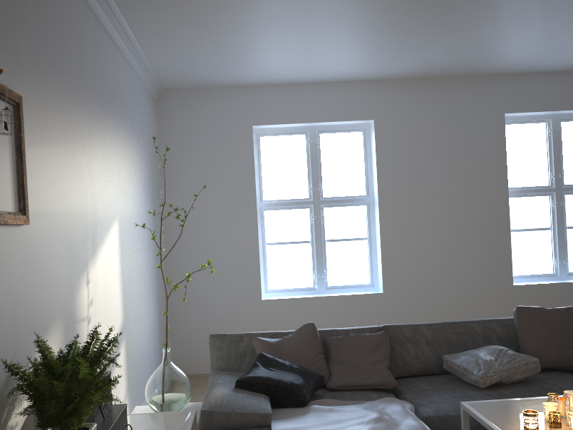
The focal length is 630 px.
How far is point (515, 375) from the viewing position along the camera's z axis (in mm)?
3512

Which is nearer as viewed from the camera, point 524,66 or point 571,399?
point 571,399

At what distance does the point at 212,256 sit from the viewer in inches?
243

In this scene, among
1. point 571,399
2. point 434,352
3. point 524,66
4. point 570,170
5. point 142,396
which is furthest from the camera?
point 570,170

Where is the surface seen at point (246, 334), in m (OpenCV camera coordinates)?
(-0.25, 0.75, 3.94)

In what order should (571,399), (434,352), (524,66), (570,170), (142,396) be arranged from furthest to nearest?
(570,170)
(524,66)
(142,396)
(434,352)
(571,399)

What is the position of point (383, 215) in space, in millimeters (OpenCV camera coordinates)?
(953, 8, 6283)

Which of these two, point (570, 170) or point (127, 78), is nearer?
point (127, 78)

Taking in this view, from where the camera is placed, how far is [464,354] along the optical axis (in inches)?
146

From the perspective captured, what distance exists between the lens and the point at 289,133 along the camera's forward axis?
647cm

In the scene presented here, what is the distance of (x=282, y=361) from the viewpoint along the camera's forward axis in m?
3.55

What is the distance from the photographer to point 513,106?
21.0ft

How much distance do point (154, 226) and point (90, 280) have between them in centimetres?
242

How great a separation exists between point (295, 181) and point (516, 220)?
2330 millimetres

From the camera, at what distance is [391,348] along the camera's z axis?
13.0 feet

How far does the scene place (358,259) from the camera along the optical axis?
6512 mm

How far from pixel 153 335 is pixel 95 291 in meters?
1.99

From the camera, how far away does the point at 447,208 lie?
6328 mm

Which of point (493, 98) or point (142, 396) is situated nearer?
point (142, 396)

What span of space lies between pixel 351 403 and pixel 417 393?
44 cm

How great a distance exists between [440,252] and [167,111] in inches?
119

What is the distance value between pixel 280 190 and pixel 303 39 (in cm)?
200

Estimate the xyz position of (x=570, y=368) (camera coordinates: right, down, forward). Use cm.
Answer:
(170, 92, 382)
